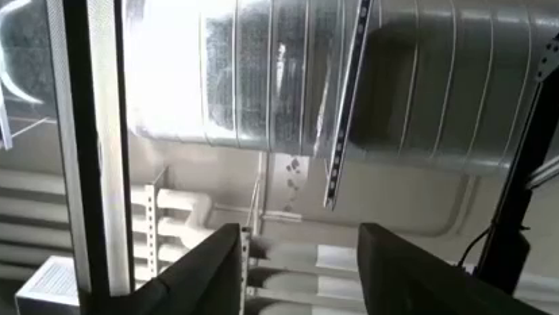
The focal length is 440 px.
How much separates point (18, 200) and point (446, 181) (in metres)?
1.466

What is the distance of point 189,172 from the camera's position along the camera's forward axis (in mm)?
1441

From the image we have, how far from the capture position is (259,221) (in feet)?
4.828

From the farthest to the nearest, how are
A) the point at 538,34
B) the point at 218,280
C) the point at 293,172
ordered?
the point at 293,172 → the point at 538,34 → the point at 218,280

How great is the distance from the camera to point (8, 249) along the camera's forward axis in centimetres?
158.8

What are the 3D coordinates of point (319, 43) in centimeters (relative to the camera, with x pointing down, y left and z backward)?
(-20.5, -7.1, -79.8)

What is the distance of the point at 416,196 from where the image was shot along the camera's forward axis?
141.8cm

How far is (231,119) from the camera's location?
854mm

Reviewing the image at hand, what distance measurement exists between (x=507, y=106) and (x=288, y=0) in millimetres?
436

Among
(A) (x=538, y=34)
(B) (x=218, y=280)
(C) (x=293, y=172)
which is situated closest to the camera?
(B) (x=218, y=280)

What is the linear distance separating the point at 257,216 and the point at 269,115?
0.678 metres

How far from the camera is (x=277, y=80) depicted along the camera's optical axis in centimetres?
82.2

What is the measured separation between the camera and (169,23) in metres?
0.799

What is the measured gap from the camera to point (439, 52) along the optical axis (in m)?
0.779

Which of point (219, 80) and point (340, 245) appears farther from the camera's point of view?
point (340, 245)

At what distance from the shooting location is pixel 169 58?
81.7cm

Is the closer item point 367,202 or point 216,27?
point 216,27

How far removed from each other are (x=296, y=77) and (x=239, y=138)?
0.552 feet

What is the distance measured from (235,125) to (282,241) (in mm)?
694

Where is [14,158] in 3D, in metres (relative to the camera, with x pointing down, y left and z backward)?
(0.004, 0.929, -1.489)

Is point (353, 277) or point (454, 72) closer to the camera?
point (454, 72)

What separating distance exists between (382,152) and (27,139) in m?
1.224

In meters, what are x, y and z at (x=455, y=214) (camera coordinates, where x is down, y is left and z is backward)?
(0.184, -0.571, -1.433)
